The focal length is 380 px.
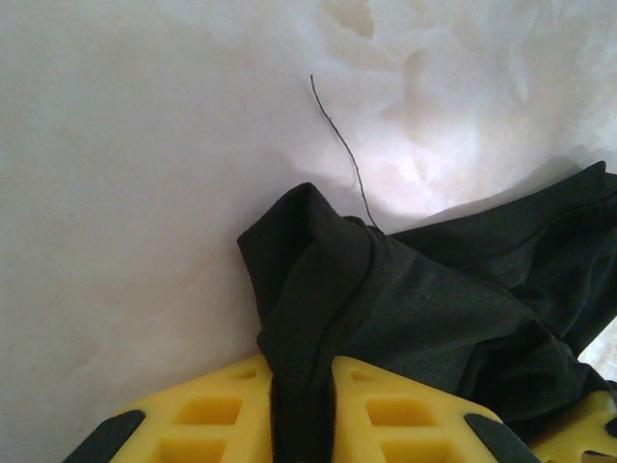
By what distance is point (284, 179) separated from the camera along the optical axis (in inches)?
3.16

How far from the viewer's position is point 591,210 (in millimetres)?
149

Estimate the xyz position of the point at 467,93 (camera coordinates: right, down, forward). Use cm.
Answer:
(4.6, -3.9, 10.5)

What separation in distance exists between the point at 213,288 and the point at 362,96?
0.174ft

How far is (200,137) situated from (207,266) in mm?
25

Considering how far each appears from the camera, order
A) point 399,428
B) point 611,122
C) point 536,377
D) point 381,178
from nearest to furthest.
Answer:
1. point 399,428
2. point 381,178
3. point 536,377
4. point 611,122

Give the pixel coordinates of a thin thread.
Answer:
(345, 145)

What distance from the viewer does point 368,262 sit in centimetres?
8.3

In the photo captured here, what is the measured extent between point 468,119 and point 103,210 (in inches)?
3.81

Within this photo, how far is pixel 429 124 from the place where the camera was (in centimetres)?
10.0

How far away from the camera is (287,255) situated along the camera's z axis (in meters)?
0.08

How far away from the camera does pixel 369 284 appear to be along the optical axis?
0.08 m

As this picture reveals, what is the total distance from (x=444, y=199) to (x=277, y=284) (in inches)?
2.41

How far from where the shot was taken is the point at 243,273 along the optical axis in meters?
0.08

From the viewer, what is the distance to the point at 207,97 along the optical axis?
6.7cm

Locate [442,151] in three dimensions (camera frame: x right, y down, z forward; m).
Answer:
(0.039, -0.023, 0.106)

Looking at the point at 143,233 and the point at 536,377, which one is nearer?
the point at 143,233

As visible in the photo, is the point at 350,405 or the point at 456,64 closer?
the point at 350,405
